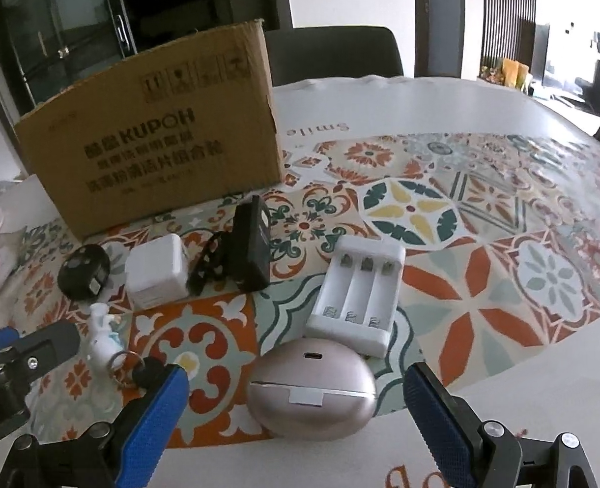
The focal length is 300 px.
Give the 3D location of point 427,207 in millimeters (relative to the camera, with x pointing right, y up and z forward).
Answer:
(110, 34, 245)

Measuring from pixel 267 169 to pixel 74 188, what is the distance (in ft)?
0.61

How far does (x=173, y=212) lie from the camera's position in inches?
10.80

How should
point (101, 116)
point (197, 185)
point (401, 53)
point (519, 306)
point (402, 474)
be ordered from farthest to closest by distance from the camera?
point (401, 53)
point (197, 185)
point (101, 116)
point (519, 306)
point (402, 474)

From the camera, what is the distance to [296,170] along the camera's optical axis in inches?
11.86

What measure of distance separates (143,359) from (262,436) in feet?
0.30

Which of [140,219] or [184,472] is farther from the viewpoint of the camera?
[140,219]

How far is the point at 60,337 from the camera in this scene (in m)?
0.10

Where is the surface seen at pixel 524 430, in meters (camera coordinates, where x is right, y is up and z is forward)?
(0.128, -0.098, 0.110)

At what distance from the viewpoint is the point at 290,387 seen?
121 mm

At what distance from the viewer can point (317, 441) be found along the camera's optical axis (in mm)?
117

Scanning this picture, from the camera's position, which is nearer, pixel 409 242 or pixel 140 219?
pixel 409 242

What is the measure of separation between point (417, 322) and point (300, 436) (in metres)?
0.10

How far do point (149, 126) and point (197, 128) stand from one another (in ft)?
0.13

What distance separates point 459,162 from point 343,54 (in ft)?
1.80

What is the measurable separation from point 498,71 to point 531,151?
2441 mm

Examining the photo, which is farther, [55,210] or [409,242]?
[55,210]

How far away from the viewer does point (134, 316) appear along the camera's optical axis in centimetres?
19.3

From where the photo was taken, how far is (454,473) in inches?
2.27

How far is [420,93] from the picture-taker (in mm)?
481

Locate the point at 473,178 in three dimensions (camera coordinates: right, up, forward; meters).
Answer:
(0.179, 0.073, 0.274)

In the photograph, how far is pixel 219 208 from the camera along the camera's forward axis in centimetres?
27.0

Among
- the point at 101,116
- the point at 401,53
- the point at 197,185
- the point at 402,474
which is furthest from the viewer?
the point at 401,53
